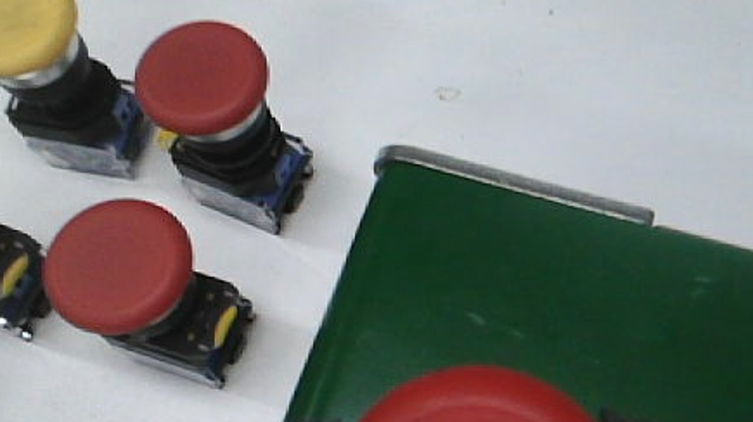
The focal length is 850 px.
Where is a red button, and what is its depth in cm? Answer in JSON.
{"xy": [120, 270], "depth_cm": 22.1}
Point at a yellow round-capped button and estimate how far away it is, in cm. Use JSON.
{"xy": [11, 23], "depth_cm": 24.8}
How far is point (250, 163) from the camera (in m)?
0.27
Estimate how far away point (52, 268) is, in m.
0.22
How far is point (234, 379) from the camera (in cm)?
28.7
